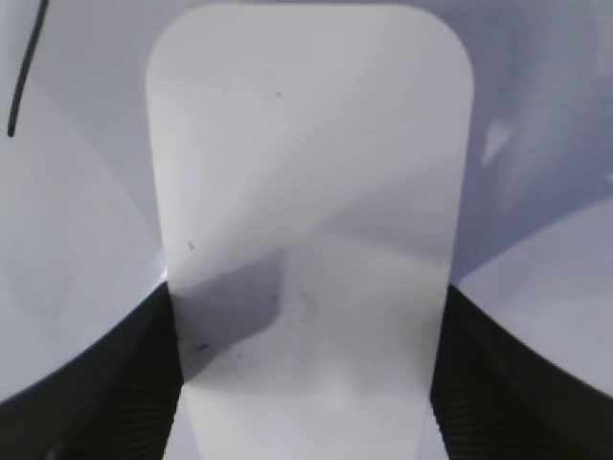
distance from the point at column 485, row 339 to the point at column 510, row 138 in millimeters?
59 mm
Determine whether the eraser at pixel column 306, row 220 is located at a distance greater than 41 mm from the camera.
Yes
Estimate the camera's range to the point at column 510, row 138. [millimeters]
123 mm
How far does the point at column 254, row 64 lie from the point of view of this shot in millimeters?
87 mm
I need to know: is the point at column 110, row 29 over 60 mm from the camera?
Yes
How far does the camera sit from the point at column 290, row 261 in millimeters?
100 mm
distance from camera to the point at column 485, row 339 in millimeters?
88 mm
